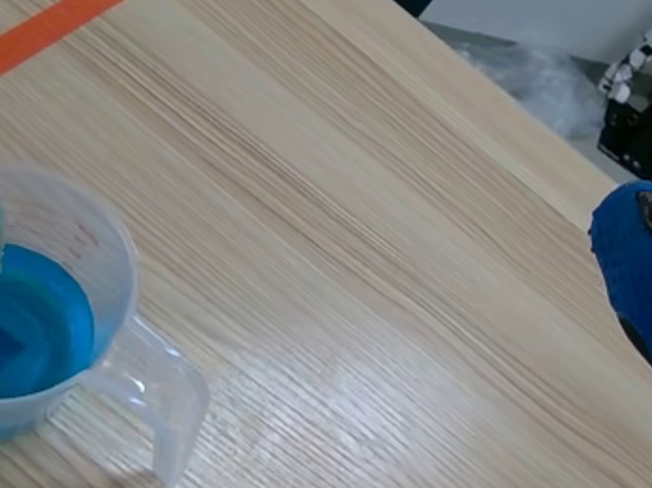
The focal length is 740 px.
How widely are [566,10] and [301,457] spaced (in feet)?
5.068

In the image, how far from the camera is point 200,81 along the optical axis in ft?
1.474

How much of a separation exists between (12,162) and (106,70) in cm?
8.3

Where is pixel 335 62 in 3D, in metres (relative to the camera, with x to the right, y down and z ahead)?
(0.007, -0.127, 0.508)

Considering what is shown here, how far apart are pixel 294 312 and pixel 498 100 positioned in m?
0.268

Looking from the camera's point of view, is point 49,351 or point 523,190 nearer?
point 49,351

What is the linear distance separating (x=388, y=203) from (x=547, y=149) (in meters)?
0.171

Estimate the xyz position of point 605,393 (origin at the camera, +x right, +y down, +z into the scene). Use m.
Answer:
(0.181, 0.096, 0.473)

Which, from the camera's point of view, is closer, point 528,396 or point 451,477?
point 451,477

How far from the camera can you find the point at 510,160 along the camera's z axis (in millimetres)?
539

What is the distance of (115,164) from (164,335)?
0.324ft

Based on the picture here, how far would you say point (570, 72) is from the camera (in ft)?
5.858

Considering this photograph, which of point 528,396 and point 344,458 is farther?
point 528,396

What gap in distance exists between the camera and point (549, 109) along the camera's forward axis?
1.694 metres

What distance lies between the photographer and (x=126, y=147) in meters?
0.408

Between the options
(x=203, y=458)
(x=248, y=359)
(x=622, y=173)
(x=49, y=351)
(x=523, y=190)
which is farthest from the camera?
(x=622, y=173)

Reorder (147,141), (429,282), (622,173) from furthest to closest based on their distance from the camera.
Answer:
1. (622,173)
2. (429,282)
3. (147,141)

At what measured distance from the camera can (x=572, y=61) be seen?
5.942ft

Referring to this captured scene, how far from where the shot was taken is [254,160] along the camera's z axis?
0.440m

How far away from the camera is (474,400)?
42.8cm

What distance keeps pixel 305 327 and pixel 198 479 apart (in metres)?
0.098

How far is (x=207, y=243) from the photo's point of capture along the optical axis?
0.402 metres

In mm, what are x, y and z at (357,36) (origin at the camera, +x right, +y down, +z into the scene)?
(23, -152, 530)
